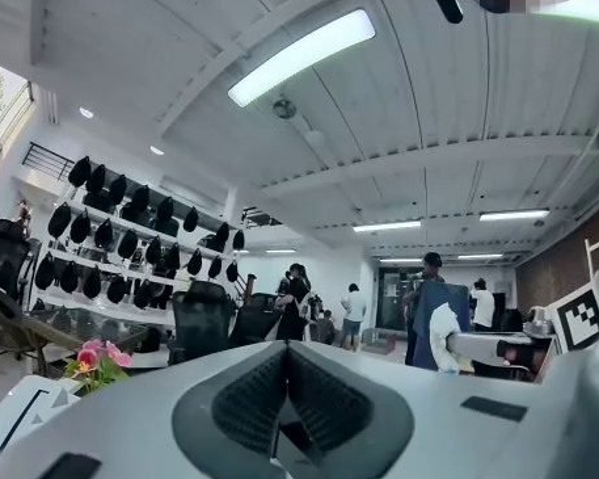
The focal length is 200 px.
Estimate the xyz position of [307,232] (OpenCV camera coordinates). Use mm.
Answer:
(189, -156, 4690)

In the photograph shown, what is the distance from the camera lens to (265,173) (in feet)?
10.010

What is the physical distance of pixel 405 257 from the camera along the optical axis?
497.1cm

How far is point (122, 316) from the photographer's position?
122.4 centimetres

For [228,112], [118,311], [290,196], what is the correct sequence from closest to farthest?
[118,311] < [228,112] < [290,196]

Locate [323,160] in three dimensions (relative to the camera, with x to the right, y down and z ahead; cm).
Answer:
(32.9, -107.0, 259.5)

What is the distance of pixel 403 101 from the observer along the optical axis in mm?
1578

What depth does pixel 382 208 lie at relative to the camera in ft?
11.752

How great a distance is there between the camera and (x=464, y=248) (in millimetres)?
4466

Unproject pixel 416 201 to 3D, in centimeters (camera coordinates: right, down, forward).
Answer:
(202.3, -65.8, 317.8)

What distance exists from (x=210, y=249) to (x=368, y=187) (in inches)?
97.56

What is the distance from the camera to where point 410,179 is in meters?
2.651

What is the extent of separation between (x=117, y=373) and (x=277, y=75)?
1.726 metres

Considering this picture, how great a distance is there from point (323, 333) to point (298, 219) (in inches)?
100.32

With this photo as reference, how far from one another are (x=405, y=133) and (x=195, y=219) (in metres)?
2.456

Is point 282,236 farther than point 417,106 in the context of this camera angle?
Yes

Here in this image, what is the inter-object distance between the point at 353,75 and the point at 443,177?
1977 millimetres

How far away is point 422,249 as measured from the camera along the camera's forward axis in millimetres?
4934

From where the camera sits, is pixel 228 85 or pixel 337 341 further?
pixel 337 341

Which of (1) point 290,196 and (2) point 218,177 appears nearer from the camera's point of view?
(2) point 218,177

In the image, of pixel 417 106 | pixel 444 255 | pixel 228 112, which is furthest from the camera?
pixel 444 255

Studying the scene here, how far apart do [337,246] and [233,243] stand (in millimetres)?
3295

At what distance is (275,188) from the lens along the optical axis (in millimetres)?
3286
